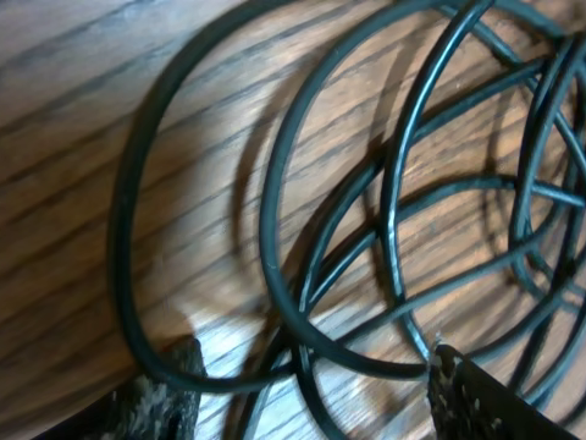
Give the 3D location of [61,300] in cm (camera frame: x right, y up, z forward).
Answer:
(-4.6, -1.6, 8.3)

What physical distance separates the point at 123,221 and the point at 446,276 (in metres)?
0.096

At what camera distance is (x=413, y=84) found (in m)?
0.100

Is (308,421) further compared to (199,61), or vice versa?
(308,421)

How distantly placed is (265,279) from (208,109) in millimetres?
41

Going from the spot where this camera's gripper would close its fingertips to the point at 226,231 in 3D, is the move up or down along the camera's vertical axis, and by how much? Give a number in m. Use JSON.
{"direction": "up", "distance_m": 0.031}

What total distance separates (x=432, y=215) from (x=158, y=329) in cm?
8.1

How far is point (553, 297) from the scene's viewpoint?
0.484ft

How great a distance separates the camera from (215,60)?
83 millimetres

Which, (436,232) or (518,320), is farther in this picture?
(518,320)

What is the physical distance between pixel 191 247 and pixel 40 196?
0.098 feet

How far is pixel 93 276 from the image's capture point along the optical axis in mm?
84

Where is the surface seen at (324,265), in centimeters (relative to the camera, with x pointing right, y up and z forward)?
(0.8, -1.2, 10.6)

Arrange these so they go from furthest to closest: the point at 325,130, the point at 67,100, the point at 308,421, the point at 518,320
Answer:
the point at 518,320 → the point at 308,421 → the point at 325,130 → the point at 67,100

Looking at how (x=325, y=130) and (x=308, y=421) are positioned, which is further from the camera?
(x=308, y=421)

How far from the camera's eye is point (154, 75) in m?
0.079

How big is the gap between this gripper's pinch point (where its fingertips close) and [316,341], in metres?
0.009

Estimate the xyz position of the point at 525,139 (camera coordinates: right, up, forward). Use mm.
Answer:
(75, 26, 122)

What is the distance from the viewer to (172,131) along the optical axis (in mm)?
83

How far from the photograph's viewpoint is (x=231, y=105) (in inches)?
3.39

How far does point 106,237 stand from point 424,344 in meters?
0.099

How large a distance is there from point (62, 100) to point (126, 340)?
0.165 ft

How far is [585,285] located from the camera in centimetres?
16.2

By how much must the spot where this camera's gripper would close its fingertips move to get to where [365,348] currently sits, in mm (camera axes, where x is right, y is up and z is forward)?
(17, -5, 24)

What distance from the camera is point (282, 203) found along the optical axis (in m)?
0.097

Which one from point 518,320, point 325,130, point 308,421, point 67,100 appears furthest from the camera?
point 518,320

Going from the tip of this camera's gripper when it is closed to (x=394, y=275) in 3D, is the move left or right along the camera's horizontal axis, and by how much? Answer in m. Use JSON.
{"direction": "right", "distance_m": 0.024}
